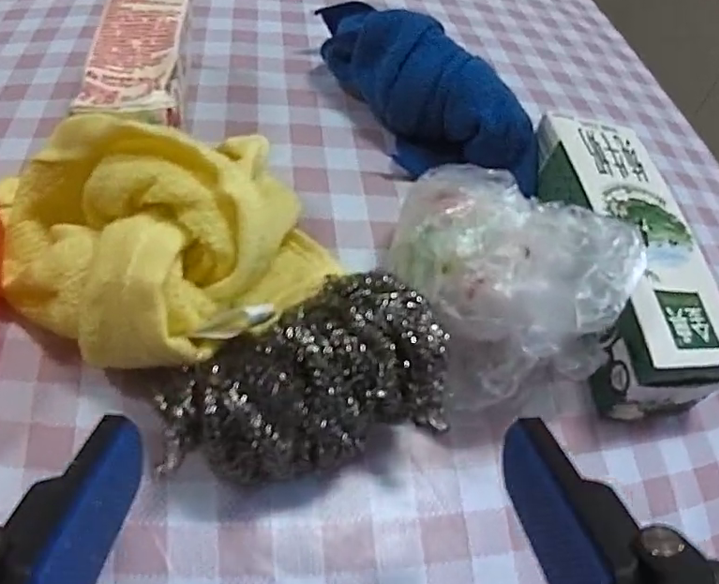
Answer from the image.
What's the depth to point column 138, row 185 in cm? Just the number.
14.8

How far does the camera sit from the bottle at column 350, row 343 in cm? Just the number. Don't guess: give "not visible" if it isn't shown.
not visible

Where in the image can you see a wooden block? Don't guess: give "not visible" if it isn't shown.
not visible

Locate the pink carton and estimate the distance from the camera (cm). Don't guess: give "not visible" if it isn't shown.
column 137, row 53, 18.5 cm

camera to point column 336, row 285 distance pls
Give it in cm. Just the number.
15.5

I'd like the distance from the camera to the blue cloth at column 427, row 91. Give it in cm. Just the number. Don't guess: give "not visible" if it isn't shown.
23.3

